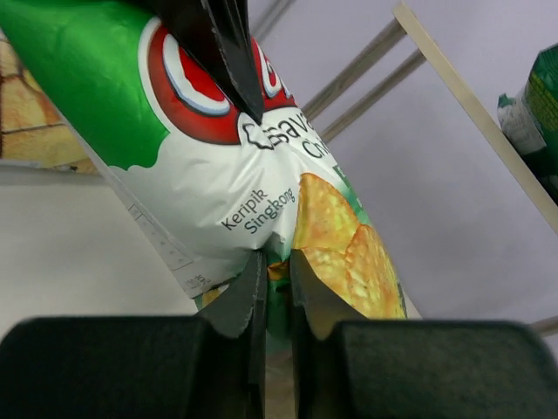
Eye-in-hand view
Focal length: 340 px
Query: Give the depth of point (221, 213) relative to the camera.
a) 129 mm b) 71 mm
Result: a
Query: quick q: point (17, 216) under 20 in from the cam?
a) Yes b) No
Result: a
